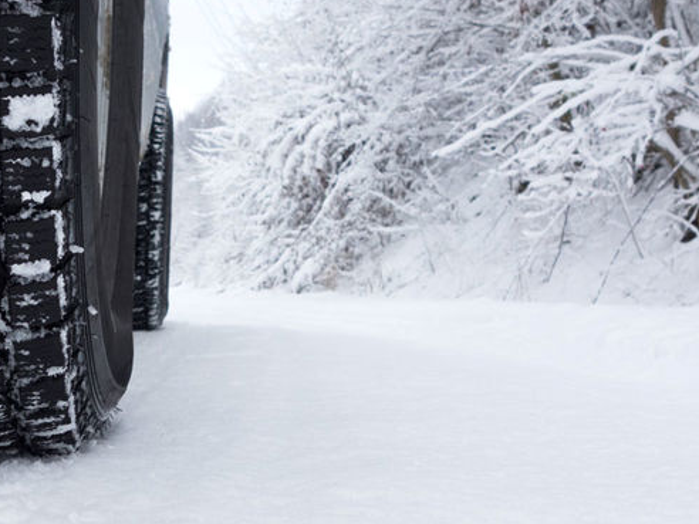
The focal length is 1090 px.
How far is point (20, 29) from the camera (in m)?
0.89
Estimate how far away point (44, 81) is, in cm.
90.1
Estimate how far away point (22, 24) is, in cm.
89.3
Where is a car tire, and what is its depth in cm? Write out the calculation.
Pixel: (155, 220)
Edges: (149, 328), (161, 88)
Span in pixels = √((161 - 149)² + (328 - 88)²) = 240 px
Physical span ≈ 45.7 cm
Distance from the camera = focal length · physical span / span in pixels = 1090 · 45.7 / 240 = 207.6 cm
